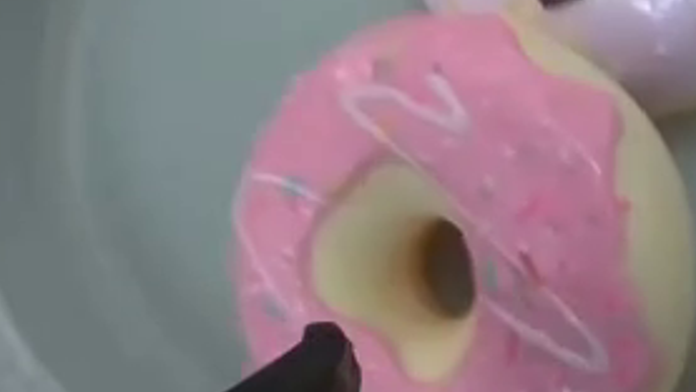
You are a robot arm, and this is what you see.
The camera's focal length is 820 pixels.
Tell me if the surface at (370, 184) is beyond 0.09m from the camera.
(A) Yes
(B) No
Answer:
A
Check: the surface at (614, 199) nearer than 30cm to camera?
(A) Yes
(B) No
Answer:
A
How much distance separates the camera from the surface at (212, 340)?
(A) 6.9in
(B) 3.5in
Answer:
A
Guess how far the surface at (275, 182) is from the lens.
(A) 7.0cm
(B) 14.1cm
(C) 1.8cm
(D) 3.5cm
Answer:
B
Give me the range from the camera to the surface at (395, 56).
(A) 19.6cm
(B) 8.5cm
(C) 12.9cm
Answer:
C
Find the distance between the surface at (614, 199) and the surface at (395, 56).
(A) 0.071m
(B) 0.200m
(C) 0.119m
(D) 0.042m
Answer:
D
